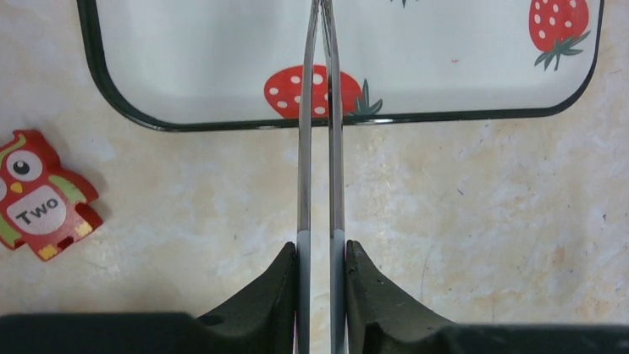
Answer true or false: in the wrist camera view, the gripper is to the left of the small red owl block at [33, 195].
false
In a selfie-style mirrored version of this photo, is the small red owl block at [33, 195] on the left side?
no
